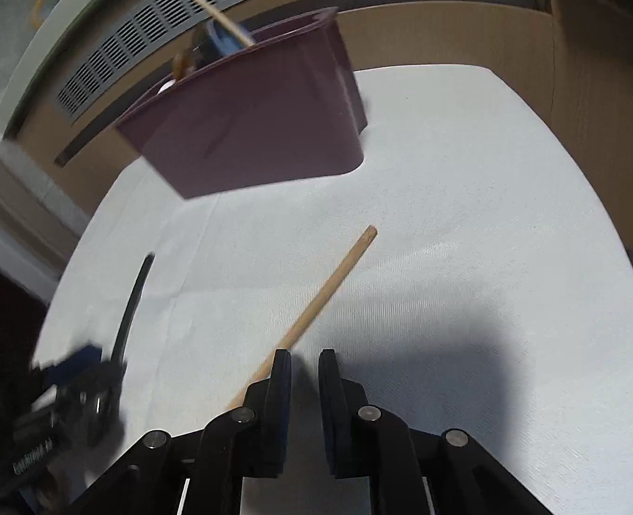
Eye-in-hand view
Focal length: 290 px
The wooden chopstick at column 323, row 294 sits 6 inches from the camera.
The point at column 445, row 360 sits 4 inches from the camera.
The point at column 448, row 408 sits 4 inches from the camera.
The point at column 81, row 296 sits 9 inches from the camera.
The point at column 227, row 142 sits 7 inches from the camera.
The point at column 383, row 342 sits 5 inches from the camera.
